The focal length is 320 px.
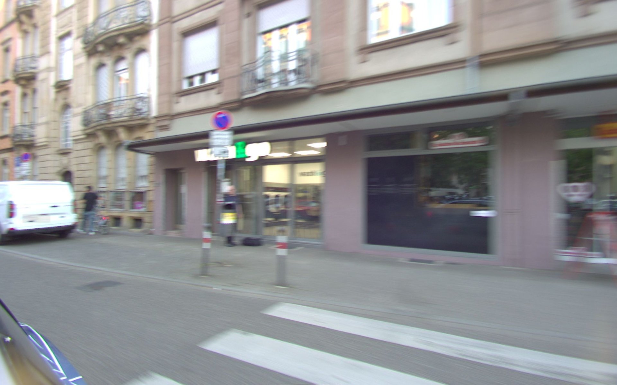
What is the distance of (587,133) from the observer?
6196 millimetres

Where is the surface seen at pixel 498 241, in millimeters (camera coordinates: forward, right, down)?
(6404, 3892, 964)

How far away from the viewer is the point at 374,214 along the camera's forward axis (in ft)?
25.1

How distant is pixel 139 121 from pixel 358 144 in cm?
878

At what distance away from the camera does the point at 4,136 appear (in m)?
19.1

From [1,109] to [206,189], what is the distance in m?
18.8

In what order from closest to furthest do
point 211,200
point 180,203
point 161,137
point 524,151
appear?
point 524,151 < point 161,137 < point 211,200 < point 180,203

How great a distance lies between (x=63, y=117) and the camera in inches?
647

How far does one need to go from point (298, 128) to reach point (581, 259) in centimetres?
642

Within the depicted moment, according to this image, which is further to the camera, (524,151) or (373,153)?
(373,153)

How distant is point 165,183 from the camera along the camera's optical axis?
11742 mm

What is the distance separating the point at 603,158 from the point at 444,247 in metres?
3.27

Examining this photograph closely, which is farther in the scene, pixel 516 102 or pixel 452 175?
pixel 452 175

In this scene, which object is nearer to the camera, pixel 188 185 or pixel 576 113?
pixel 576 113

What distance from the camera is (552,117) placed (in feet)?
19.5

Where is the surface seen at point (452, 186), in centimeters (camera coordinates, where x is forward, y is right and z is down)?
(1295, 602, -18)

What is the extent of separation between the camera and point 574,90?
5123mm

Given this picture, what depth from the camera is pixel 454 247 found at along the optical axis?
6761mm

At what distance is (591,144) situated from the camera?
6213 mm

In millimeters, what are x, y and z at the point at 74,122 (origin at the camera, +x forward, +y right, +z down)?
(14860, -10651, -3102)

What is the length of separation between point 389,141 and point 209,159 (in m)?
6.02

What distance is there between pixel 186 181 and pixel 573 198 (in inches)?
410

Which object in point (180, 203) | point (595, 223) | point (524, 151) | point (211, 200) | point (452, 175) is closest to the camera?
point (595, 223)
